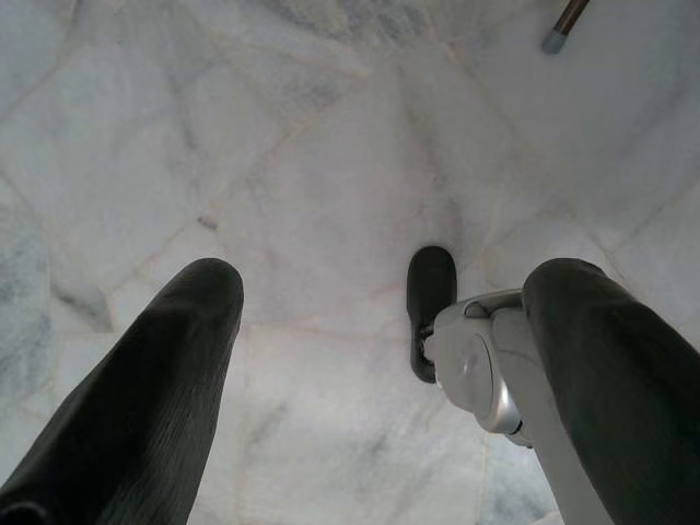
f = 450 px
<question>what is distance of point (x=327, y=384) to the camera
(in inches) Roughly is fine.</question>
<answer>roughly 25 inches</answer>
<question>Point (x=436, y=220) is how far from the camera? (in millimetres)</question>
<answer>roughly 616 millimetres</answer>
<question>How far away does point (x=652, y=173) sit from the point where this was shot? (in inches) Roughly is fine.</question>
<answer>roughly 23 inches</answer>
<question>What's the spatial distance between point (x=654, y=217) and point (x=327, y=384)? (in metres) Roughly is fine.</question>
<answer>roughly 0.51 metres</answer>
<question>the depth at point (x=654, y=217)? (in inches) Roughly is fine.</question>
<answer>roughly 24 inches</answer>
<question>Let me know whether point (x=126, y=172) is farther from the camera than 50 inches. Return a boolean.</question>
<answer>false</answer>
